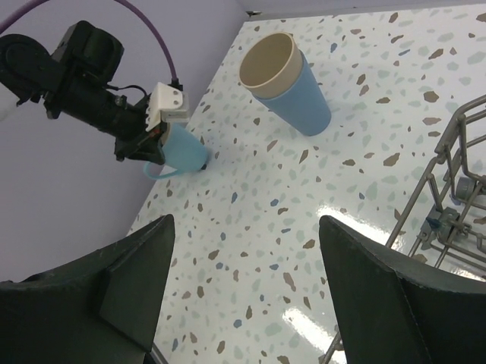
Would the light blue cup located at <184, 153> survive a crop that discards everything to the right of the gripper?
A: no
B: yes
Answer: B
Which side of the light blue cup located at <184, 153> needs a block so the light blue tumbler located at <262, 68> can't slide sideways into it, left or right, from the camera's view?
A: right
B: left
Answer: A
